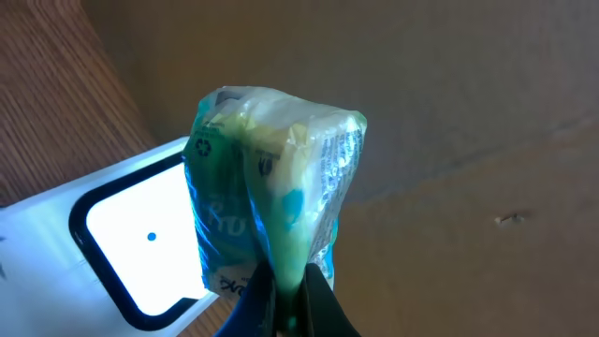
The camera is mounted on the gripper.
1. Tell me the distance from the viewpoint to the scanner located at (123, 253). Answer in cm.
13.7 centimetres
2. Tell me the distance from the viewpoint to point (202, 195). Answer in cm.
8.9 centimetres
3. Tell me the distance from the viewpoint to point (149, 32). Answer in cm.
26.2 centimetres
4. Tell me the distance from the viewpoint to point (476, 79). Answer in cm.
17.6 centimetres
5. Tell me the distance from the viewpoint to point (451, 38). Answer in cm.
17.7 centimetres
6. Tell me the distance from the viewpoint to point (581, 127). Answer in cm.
16.2 centimetres
